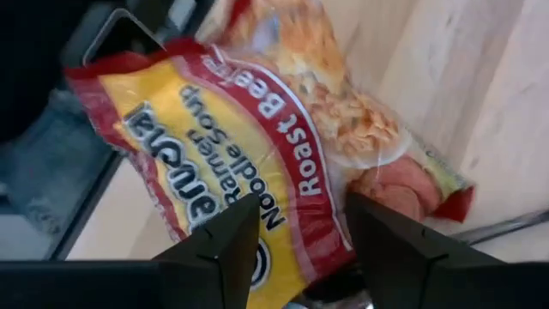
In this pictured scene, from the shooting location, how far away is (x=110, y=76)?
0.388 feet

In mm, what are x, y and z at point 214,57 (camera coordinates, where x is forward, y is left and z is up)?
(116, 26, 41)

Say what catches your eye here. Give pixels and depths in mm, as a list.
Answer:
- packet [249,147]: 104 mm

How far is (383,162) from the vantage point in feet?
0.331

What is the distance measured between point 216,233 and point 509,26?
164 mm

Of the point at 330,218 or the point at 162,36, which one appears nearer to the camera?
the point at 330,218

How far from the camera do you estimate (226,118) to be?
0.349 ft

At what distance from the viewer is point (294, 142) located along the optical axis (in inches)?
4.03

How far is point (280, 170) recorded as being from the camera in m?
0.102

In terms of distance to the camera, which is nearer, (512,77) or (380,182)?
(380,182)

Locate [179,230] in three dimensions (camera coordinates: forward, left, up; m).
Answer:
(0.105, 0.037, -0.029)

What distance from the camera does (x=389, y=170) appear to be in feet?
0.331

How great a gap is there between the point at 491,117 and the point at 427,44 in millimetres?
49

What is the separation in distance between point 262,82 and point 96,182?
0.488ft

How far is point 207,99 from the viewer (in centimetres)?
10.9

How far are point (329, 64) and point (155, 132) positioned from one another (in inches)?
2.93

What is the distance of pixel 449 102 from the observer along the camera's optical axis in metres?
0.129

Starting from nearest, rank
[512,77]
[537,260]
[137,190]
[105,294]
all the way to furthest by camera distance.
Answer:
[105,294]
[537,260]
[512,77]
[137,190]
